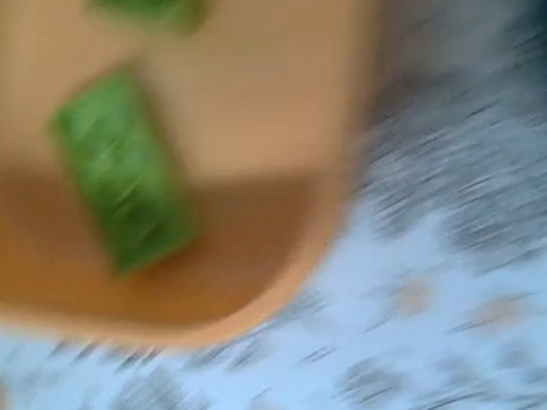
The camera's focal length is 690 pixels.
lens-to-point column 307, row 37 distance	9.5 in
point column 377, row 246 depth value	9.1 in
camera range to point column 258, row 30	9.7 in
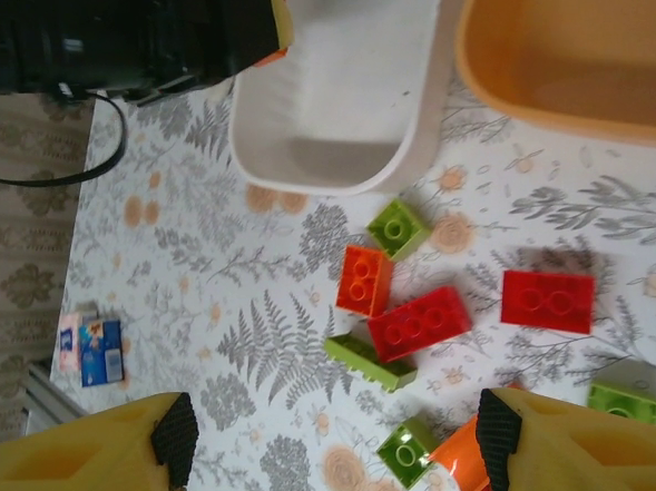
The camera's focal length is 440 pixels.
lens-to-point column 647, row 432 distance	2.7 in
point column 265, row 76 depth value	14.0 in
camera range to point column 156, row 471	2.9 in
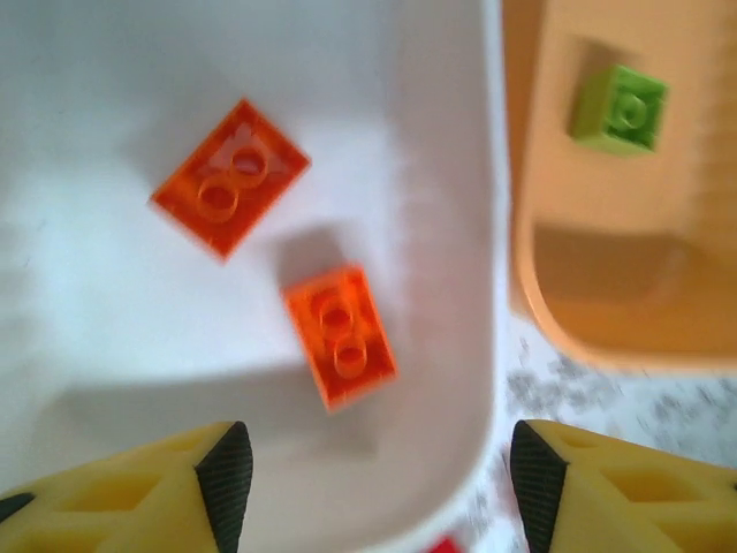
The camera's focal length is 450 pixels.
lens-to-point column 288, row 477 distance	6.8 in
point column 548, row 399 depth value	9.3 in
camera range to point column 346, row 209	7.4 in
